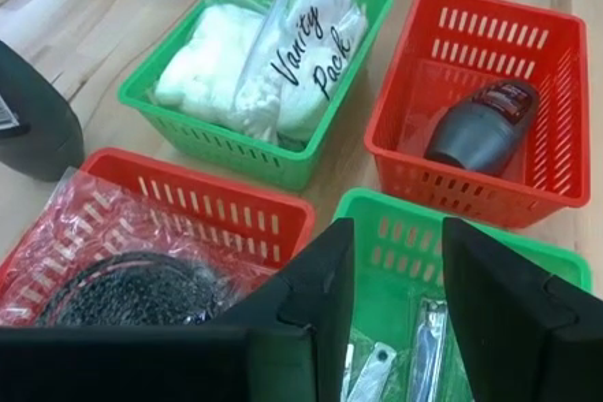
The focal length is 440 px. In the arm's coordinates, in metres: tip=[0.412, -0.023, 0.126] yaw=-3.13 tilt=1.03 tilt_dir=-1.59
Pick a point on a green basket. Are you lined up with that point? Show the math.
Green basket: at (283, 167)
Spot straight below the gripper: (374, 369)
Error right in the picture ≈ -0.049 m
Error up in the picture ≈ 0.092 m
Picture right, in the arm's axes = (cos(yaw), sin(yaw)) = (cos(-3.13), sin(-3.13)) = (-1.000, -0.012)
Picture up, in the arm's axes = (-sin(yaw), cos(yaw)) = (0.012, -1.000)
Move = error right × picture right + error up × picture up = -0.049 × (-1.000, -0.012) + 0.092 × (0.012, -1.000) = (0.050, -0.091) m
Goal = tip + move = (0.412, -0.023) + (0.050, -0.091) = (0.462, -0.114) m
Length of the move = √(0.050² + (-0.091)²) = 0.104 m
Lined up (within 0.02 m)? 0.104 ≥ 0.02, so no
